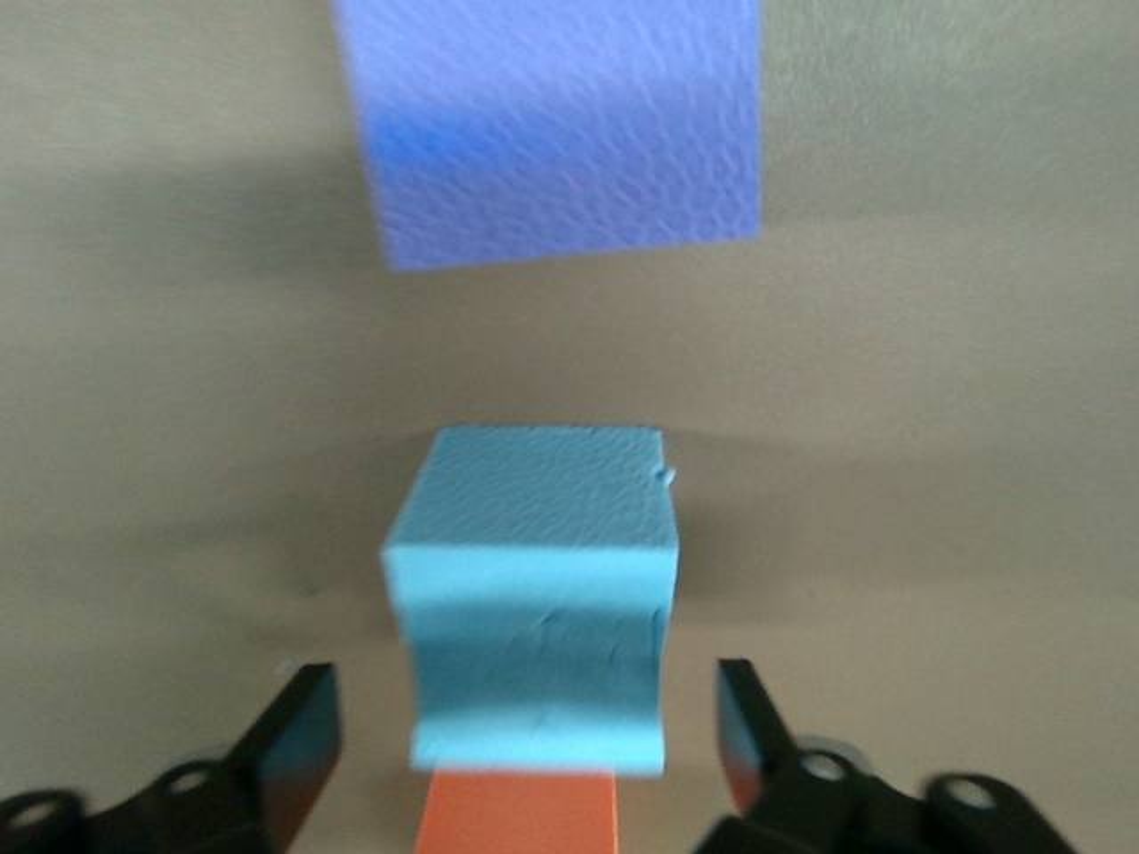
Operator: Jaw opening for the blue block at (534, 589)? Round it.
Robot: 6 centimeters
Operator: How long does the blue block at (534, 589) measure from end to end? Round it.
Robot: 9 centimeters
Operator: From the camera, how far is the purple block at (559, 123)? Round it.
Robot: 16 centimeters
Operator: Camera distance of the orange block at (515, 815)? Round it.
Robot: 23 centimeters
